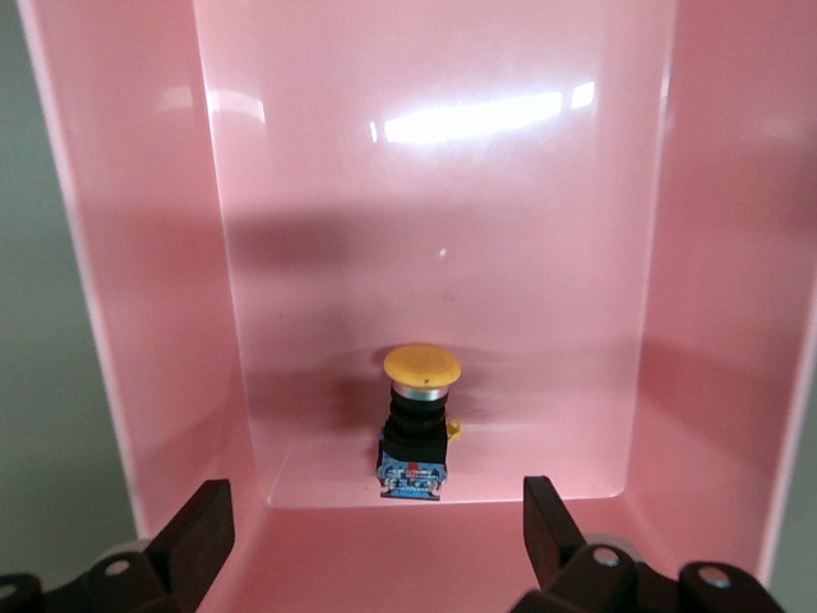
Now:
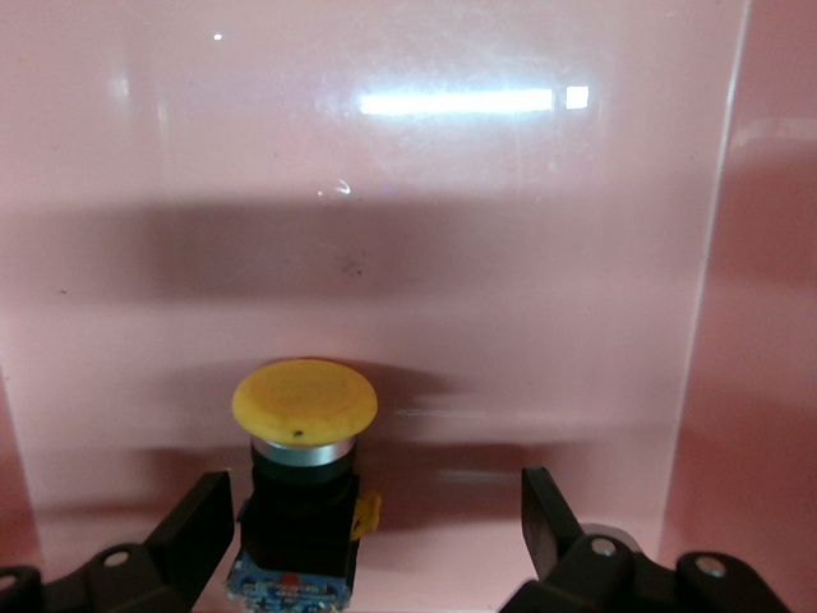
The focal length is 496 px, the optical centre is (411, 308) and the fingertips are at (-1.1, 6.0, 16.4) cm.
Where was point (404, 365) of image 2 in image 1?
[472, 347]
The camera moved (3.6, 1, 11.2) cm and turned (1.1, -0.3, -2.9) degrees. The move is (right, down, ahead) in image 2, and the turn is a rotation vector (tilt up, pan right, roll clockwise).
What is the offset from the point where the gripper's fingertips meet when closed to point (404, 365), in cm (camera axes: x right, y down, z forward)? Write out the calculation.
In image 1: (472, 347)
Lens distortion: small
Corrected for the turn = (472, 347) rotated by (-1.1, 0.3, 2.9) degrees = (472, 360)
Shift in x = 472 − 404 = 68 px
Pixels from centre = 472 − 411 = 61 px
Depth = (focal length × move right − pixels from centre × move ahead) / shift = (496 × 3.6 − 61 × 11.2) / 68 = (1785.6 − 683.2) / 68 = 1102.4 / 68 = 16.2 cm
Right of the camera = (x − centre x) × depth / focal length = (404 − 411) × 16.2 / 496 = -0.2 cm
Down from the camera = (y − centre y) × depth / focal length = (365 − 308) × 16.2 / 496 = 1.9 cm
From the fingertips = (right, down, depth) − fingertips = (-0.2, 1.9, 16.2) − (-1.1, 6.0, 16.4) = (0.9, -4.1, -0.2) cm
Is that point where the fingertips would close? no
